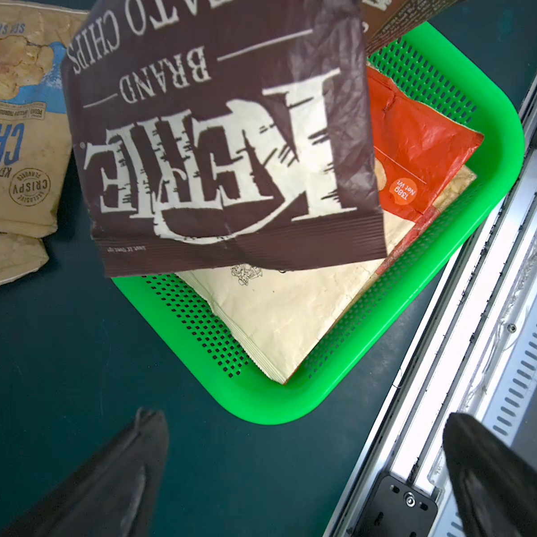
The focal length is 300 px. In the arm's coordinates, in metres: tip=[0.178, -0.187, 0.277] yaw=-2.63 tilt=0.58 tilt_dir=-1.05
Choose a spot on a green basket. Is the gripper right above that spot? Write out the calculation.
Green basket: pixel (430, 70)
Spot straight below the gripper: (307, 341)
Gap right in the picture ≈ 0.129 m
Gap up in the picture ≈ 0.256 m
Picture right, in the arm's axes = (cos(yaw), sin(yaw)) = (cos(-2.63), sin(-2.63)) = (-0.872, -0.490)
Picture up, in the arm's axes = (-sin(yaw), cos(yaw)) = (0.490, -0.872)
Move = gap right · picture right + gap up · picture up = 0.129 · (-0.872, -0.490) + 0.256 · (0.490, -0.872) = (0.013, -0.286) m
Goal = tip + move = (0.178, -0.187) + (0.013, -0.286) = (0.191, -0.473) m
Length of the move = √(0.013² + (-0.286)²) = 0.286 m
Lined up (within 0.02 m)? 0.286 ≥ 0.02, so no
